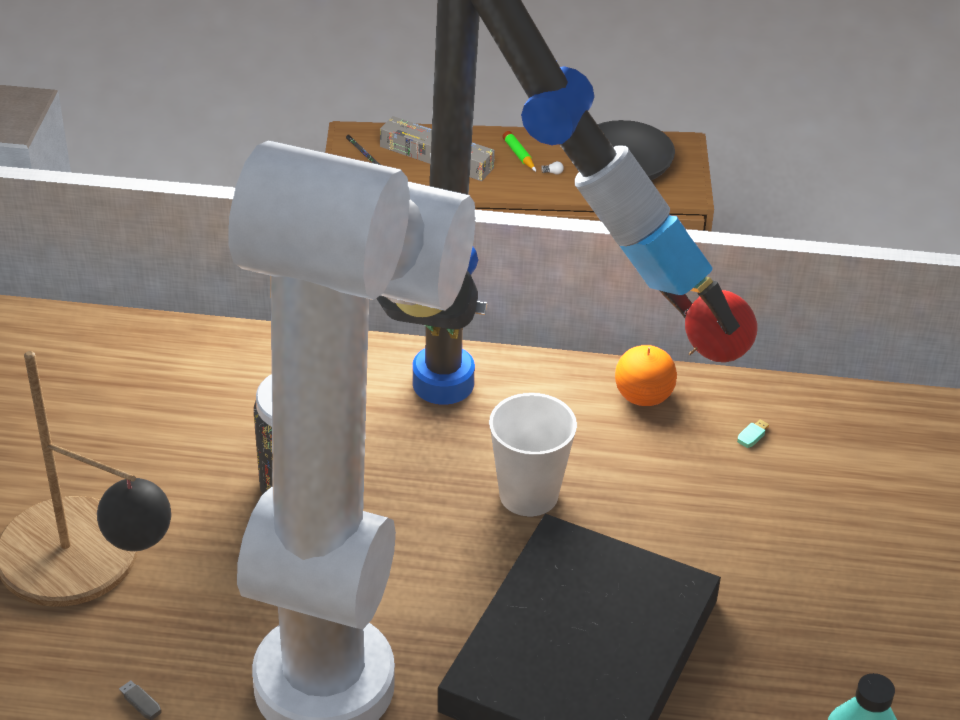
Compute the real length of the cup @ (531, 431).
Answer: 0.12 m.
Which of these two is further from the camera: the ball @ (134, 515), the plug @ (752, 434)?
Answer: The plug.
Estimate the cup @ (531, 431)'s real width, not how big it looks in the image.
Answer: 0.08 m.
